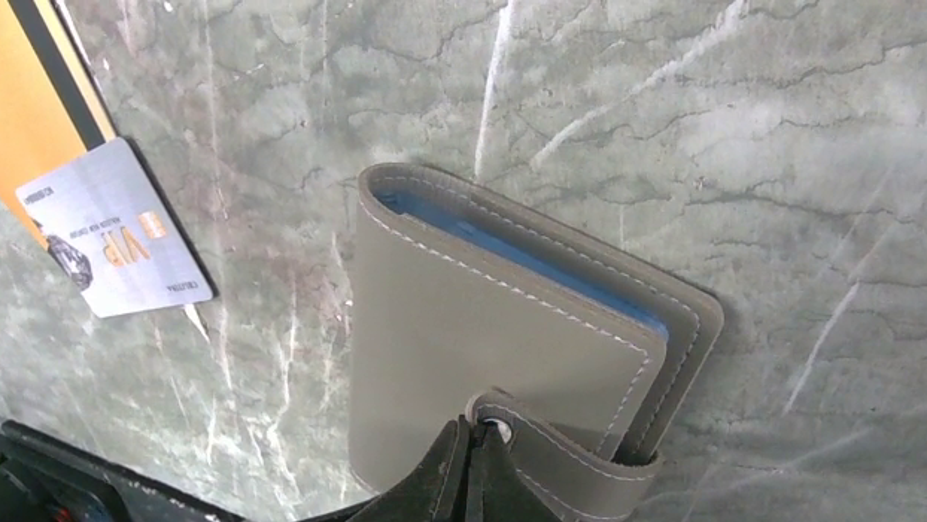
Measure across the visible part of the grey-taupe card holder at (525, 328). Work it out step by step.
Real span ≈ 7.8 cm
Edges: (354, 304), (659, 440)
Span in the image = √((659 − 354)² + (440 − 304)²) = 334 px
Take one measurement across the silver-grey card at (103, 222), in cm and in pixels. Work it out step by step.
Real span ≈ 5.4 cm
Edges: (70, 162), (151, 308)
Span in the image = √((151 − 70)² + (308 − 162)²) = 167 px
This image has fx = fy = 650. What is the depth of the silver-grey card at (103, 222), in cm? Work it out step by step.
Distance = focal length × real span ÷ span in the image = 650 × 5.4 ÷ 167 = 21.0 cm
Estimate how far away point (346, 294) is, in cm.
17.9
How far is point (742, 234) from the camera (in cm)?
11.6
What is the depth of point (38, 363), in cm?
32.6
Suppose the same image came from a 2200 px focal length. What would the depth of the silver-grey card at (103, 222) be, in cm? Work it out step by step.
Distance = focal length × real span ÷ span in the image = 2200 × 5.4 ÷ 167 = 71.1 cm
